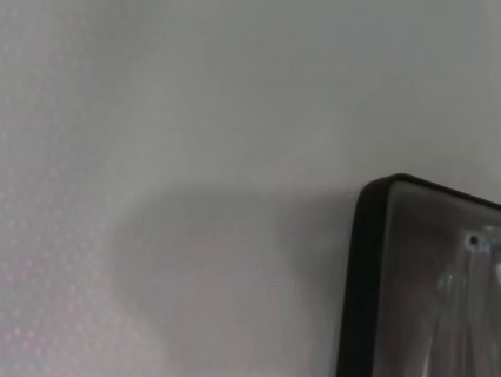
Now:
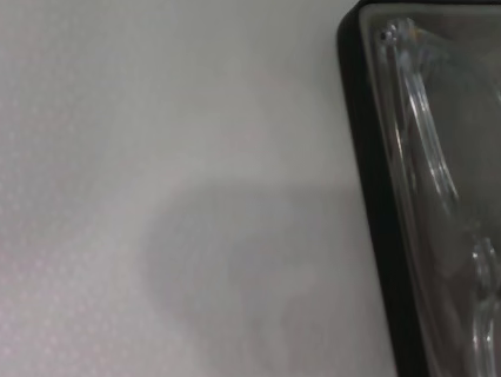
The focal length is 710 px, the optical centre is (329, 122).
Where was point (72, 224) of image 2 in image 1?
[48, 370]
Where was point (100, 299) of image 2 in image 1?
out of view
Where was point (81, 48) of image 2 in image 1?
[102, 189]
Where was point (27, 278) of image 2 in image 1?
out of view
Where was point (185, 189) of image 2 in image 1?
[165, 350]
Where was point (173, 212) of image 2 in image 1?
[148, 373]
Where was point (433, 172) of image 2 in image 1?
out of view
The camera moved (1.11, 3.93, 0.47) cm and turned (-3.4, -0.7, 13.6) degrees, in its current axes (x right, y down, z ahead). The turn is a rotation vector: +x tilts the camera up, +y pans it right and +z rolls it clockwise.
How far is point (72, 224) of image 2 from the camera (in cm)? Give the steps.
Same point in image 1: (48, 370)
Lens distortion: small
With the camera's turn undone = (48, 370) rotated by (3.4, 0.7, -13.6) degrees = (123, 379)
Disparity in y = 379 - 224 = 155 px
Pixels from centre = 379 - 122 = 257 px
Depth = (focal length * move down - pixels from centre * move ahead) / disparity = (710 * 3.93 - 257 * 0.47) / 155 = (2790.3 - 120.79) / 155 = 2669.51 / 155 = 17.2 cm
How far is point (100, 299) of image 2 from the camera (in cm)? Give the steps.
Same point in image 1: out of view, so can't triangulate
Estimated depth ~ 17.2 cm
